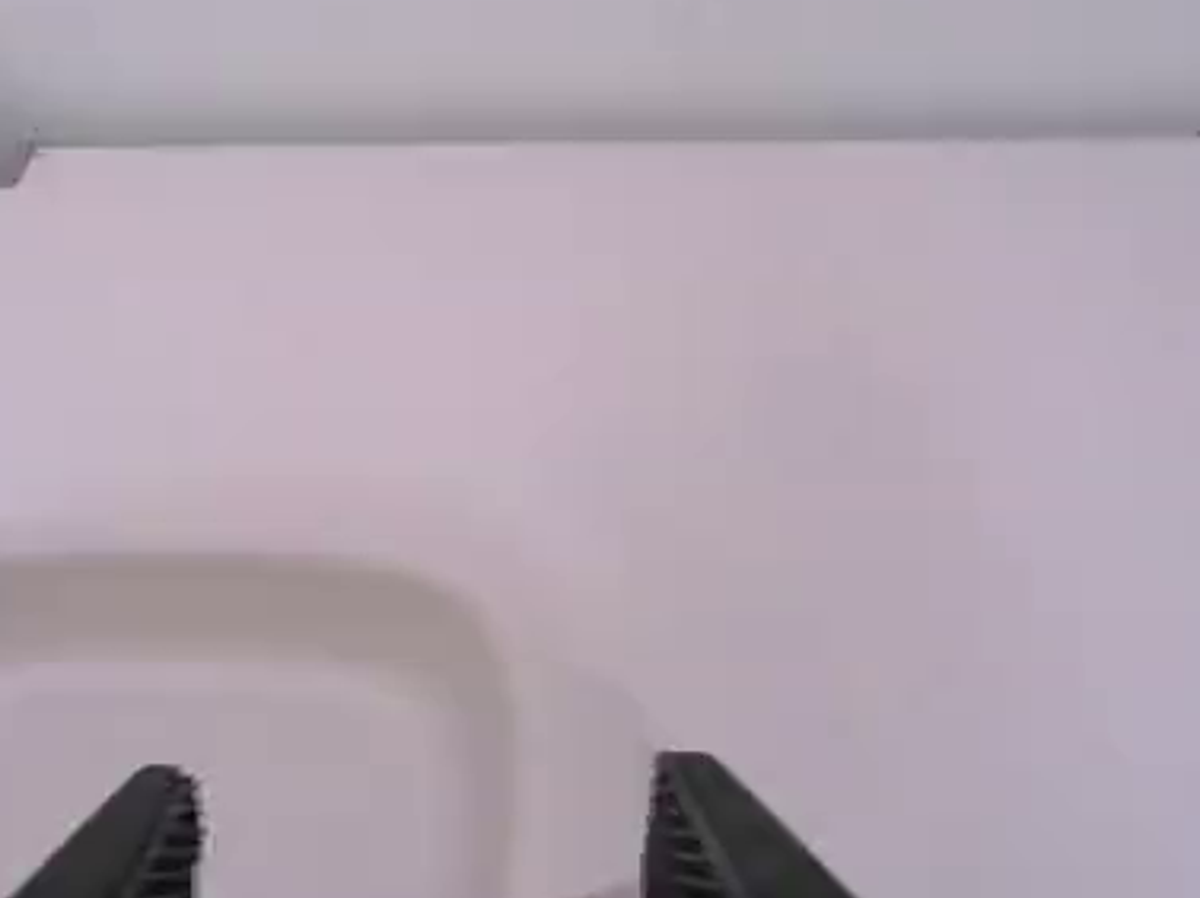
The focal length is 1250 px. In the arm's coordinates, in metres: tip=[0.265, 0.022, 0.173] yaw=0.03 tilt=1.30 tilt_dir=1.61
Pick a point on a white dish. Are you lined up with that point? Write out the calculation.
White dish: at (167, 568)
Going straight down, the gripper lands: below the picture
Gap right in the picture ≈ -0.078 m
Gap up in the picture ≈ 0.170 m
Picture right, in the arm's axes = (cos(yaw), sin(yaw)) = (cos(0.03), sin(0.03)) = (1.000, 0.030)
Picture up, in the arm's axes = (-sin(yaw), cos(yaw)) = (-0.030, 1.000)
Move = gap right × picture right + gap up × picture up = -0.078 × (1.000, 0.030) + 0.170 × (-0.030, 1.000) = (-0.083, 0.168) m
Goal = tip + move = (0.265, 0.022) + (-0.083, 0.168) = (0.182, 0.190) m
Length of the move = √((-0.083)² + 0.168²) = 0.187 m
Lined up (within 0.02 m)? 0.187 ≥ 0.02, so no
